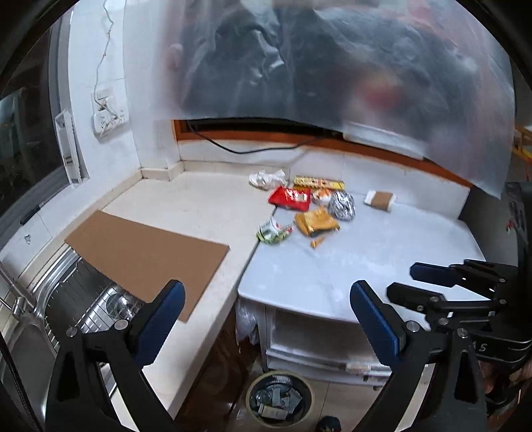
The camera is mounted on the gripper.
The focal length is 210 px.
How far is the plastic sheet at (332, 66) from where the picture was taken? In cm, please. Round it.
34cm
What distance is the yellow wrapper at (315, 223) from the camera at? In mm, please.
403mm
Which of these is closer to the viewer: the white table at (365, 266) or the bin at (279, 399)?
the white table
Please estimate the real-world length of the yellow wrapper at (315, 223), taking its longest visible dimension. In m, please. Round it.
0.08m
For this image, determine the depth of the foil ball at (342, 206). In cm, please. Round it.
44cm
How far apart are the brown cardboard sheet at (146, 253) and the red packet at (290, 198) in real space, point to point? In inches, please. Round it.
14in
